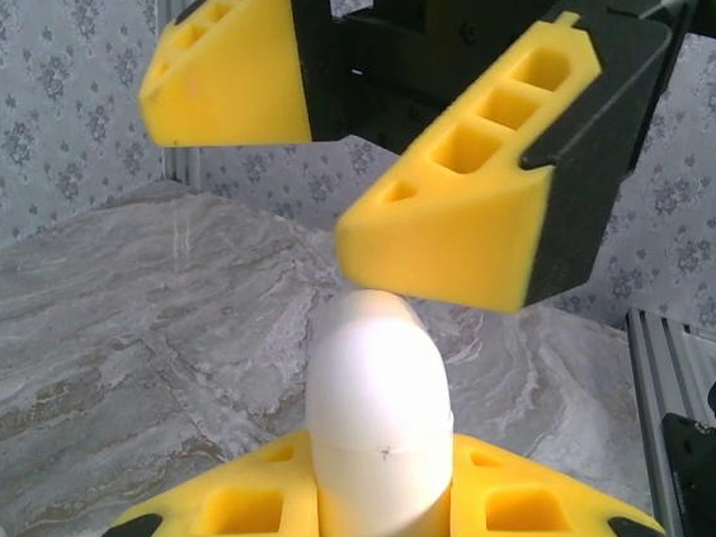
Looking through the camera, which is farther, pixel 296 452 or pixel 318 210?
pixel 318 210

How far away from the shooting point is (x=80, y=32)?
0.608 meters

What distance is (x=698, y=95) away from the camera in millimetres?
572

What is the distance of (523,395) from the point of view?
50.1 cm

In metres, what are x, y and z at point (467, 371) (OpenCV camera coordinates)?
(0.116, 0.108, 0.520)

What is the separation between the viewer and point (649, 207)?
639mm

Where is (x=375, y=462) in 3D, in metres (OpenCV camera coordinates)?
(0.002, 0.024, 0.061)

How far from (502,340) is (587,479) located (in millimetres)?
184

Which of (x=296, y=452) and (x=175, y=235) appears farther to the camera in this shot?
(x=175, y=235)

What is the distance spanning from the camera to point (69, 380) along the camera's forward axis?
0.422m

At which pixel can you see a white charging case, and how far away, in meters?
(380,392), 0.062 meters

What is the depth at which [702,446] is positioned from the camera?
17.53 inches

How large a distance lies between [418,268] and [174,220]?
2.154 ft

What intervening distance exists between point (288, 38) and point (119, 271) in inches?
19.08

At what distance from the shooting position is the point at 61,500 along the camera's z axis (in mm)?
335

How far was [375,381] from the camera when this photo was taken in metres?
0.062

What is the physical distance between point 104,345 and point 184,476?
16.8 centimetres

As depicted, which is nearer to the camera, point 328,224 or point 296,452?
point 296,452
